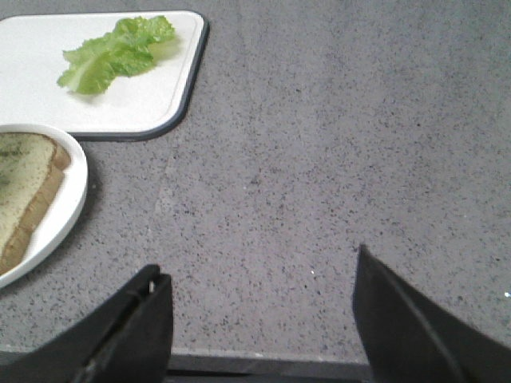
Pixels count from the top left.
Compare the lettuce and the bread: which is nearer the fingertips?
The bread is nearest.
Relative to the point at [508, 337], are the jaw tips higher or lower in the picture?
In the picture, the jaw tips appear higher than the point at [508, 337].
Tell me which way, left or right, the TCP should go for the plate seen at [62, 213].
Pretty sure it's left.
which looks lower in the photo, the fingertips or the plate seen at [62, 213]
In the photo, the fingertips appear lower than the plate seen at [62, 213].
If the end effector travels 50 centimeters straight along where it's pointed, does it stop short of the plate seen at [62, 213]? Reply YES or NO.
NO
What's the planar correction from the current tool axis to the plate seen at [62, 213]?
Move 16.3 centimeters left and 6.9 centimeters down.
